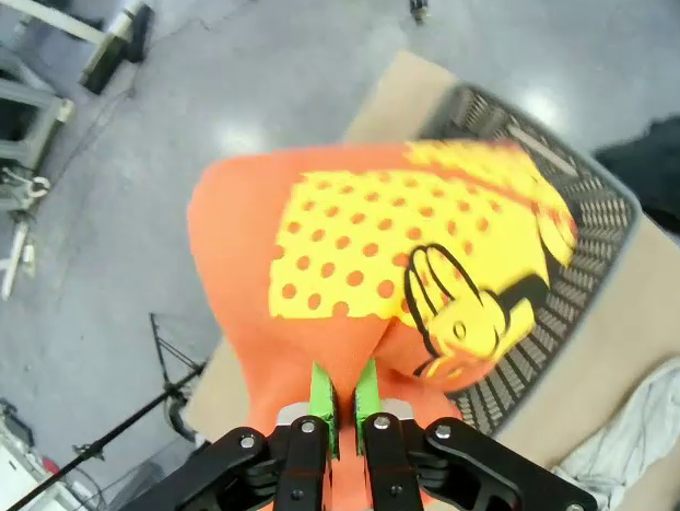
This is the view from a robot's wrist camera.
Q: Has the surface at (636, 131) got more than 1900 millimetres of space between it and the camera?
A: no
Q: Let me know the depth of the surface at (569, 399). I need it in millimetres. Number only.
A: 433
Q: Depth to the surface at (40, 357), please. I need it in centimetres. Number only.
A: 166.7
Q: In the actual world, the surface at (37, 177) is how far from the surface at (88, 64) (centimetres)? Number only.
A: 58.7
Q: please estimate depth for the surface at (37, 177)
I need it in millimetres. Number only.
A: 1472
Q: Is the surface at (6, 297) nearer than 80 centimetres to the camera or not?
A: no
